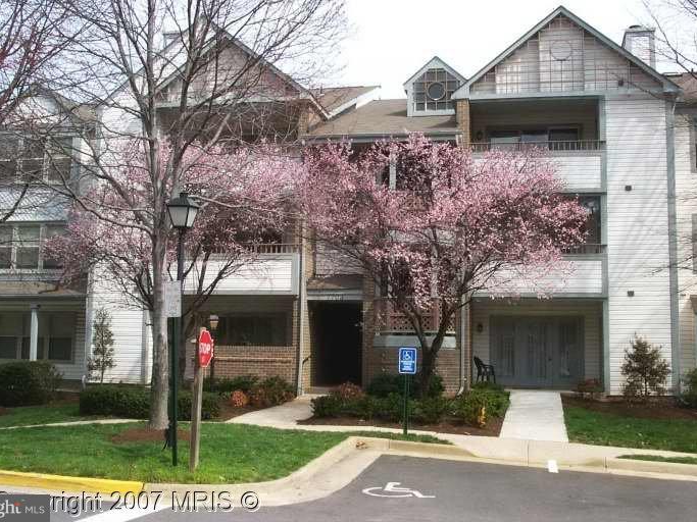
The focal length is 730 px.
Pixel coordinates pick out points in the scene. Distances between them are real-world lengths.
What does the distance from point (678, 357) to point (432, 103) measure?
10.2 metres

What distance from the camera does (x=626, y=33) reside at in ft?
73.7

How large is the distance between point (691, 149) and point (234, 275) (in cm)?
1300

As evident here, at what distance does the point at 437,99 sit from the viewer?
22735mm

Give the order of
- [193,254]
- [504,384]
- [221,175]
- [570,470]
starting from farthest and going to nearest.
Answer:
[504,384] → [193,254] → [221,175] → [570,470]

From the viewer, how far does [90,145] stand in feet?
40.9

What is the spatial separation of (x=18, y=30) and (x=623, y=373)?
1589cm

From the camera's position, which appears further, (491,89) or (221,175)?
(491,89)

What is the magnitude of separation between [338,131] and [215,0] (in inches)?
348

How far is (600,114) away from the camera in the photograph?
20154mm

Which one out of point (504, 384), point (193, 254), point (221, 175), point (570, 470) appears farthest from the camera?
point (504, 384)

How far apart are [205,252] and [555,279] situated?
29.5 ft

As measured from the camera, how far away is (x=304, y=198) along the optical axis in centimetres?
1639

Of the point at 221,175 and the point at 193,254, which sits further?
the point at 193,254

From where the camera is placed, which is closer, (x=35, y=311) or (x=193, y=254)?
(x=193, y=254)

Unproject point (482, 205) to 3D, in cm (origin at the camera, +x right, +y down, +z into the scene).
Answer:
(280, -116, 1535)

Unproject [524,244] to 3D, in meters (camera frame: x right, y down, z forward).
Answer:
(3.73, -0.36, 15.58)

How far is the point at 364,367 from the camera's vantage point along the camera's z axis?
1982 centimetres

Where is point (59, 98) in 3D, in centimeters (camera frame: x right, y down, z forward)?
(-509, -287, 1301)

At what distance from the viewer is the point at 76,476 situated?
8977 millimetres

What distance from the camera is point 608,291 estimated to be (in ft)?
63.9

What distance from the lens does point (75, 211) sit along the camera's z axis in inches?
691

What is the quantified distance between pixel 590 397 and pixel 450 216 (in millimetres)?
7233
